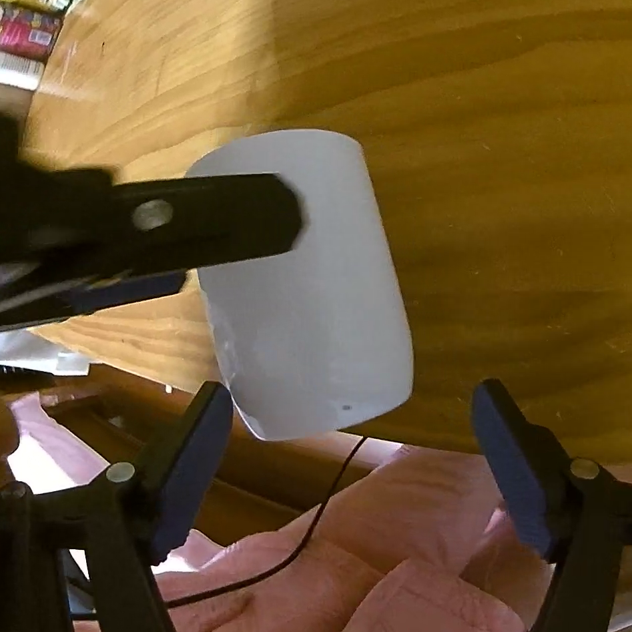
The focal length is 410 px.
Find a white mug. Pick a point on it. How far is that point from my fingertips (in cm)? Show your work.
Where the fingertips would meet: pixel (357, 390), depth: about 12.9 cm
White mug: pixel (312, 336), depth: about 11.5 cm
Ahead = object depth - fingertip depth = 11.5 - 12.9 = -1.4 cm
Right of the fingertips: about -1.3 cm
Down from the fingertips: about -2.0 cm
Straight-line distance = sqrt(ahead^2 + right^2 + down^2) = sqrt((-1.4)^2 + (-1.3)^2 + (-2.0)^2) = 2.8 cm
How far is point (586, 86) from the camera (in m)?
0.118
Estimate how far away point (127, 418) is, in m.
1.521
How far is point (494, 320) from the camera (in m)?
0.136
